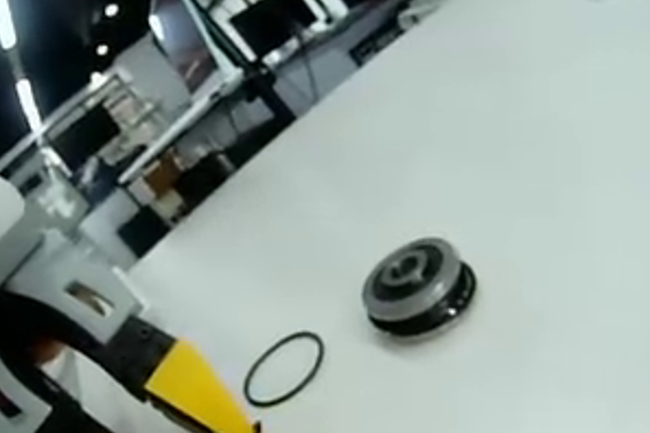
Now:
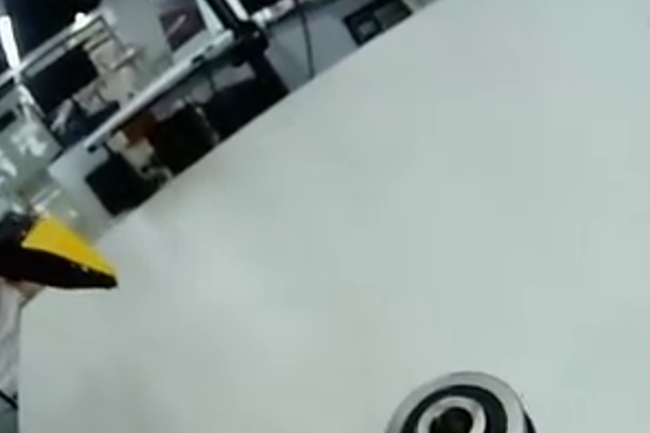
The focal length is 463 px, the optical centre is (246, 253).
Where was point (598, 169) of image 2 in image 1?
[531, 112]
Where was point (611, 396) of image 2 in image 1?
[533, 244]
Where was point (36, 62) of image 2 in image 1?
[57, 123]
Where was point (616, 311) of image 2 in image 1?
[536, 194]
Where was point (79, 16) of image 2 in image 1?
[95, 76]
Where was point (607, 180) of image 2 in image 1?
[536, 117]
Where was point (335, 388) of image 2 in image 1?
[334, 292]
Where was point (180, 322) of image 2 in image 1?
[215, 290]
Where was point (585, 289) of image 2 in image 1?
[514, 188]
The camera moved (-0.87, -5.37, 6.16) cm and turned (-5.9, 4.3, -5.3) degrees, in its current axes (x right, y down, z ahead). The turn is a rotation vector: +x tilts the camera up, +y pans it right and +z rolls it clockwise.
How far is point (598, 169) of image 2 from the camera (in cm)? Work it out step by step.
In image 1: (531, 112)
Lens distortion: too large to triangulate
Depth ≈ 17.8 cm
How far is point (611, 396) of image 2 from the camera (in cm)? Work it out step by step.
In image 1: (533, 244)
Lens distortion: too large to triangulate
Depth ≈ 10.3 cm
